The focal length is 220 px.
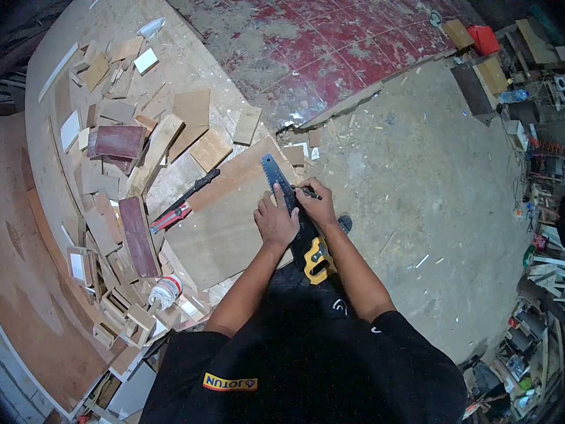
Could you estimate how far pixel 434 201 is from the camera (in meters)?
1.37

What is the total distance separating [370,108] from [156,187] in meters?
1.28

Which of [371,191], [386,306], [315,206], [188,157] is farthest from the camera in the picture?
[371,191]

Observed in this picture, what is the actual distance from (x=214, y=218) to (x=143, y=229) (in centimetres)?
24.8

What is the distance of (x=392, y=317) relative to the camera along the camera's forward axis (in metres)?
0.34

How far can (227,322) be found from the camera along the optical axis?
37.3cm

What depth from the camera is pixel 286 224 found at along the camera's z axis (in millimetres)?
548

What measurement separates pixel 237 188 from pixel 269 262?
244 mm

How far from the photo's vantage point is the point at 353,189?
1.34m

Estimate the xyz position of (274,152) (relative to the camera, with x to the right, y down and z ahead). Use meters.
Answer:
(-0.021, -0.169, 0.607)

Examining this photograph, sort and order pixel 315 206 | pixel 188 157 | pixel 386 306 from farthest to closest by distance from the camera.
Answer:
pixel 188 157 → pixel 315 206 → pixel 386 306

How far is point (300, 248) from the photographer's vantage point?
0.64m

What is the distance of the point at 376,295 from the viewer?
0.41m

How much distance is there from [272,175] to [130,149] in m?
0.44

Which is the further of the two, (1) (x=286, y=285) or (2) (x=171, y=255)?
(2) (x=171, y=255)

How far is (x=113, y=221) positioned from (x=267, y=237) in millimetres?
578

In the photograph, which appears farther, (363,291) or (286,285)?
(286,285)

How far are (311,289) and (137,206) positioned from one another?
57.9cm

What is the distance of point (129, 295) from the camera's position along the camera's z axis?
65.1cm

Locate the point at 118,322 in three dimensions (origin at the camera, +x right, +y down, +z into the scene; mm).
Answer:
(-666, 440, 609)

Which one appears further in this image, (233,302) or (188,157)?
(188,157)

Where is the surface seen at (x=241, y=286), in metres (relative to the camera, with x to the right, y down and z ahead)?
(-0.089, 0.160, 0.444)

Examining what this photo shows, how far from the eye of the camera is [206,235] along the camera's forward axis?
0.62m
